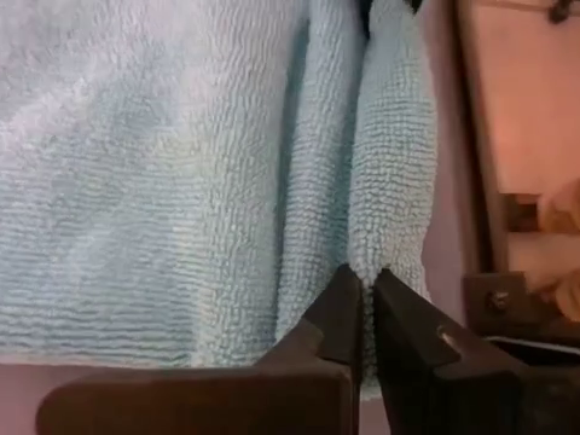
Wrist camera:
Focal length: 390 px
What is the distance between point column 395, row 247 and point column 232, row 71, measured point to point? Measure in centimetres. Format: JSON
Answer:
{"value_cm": 7.4}
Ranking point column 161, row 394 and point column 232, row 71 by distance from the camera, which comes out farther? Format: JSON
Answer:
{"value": "point column 232, row 71"}
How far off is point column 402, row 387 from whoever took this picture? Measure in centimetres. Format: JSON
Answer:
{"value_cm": 6.9}
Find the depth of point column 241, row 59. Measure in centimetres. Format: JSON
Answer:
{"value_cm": 12.6}
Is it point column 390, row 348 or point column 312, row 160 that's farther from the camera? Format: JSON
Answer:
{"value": "point column 312, row 160"}
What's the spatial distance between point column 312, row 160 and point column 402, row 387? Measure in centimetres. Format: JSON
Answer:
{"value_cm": 6.8}
